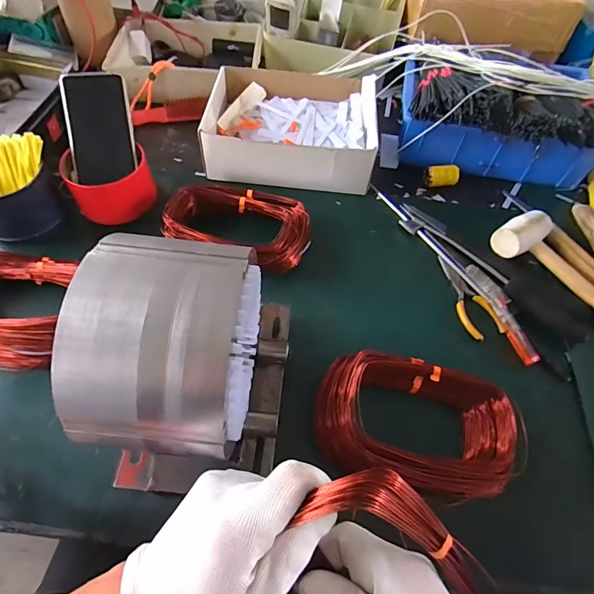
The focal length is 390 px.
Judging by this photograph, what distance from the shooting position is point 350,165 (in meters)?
0.541

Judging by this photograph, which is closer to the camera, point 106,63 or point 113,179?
point 113,179

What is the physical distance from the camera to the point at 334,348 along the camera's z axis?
0.467 metres

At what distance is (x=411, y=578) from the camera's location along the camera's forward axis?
22.1 centimetres

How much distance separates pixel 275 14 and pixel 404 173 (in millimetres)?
358

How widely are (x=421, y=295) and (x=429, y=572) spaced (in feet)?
1.045

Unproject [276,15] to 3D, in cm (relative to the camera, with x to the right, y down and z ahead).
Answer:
(-3.5, -48.2, 66.9)

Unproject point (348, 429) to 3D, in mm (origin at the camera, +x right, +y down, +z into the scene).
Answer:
(49, 125, 368)

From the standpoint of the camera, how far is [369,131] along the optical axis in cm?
60.0

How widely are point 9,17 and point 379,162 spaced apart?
2.196ft

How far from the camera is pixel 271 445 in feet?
1.180

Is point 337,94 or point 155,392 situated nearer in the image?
point 155,392

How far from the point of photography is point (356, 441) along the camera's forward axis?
36.1 cm

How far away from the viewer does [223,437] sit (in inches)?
9.71

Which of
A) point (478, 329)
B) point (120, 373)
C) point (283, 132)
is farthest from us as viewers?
point (283, 132)

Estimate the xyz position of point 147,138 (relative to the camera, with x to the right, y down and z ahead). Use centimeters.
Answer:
(-24.3, -25.8, 63.8)

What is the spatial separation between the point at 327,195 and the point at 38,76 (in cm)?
53.7

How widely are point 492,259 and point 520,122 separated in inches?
6.94

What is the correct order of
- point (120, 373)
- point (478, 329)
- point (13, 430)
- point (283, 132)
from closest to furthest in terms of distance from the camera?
point (120, 373) → point (13, 430) → point (478, 329) → point (283, 132)

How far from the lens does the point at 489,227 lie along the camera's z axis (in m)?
0.555

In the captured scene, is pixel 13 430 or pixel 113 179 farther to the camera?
pixel 113 179

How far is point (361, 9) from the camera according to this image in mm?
696

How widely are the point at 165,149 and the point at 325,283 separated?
1.172 ft
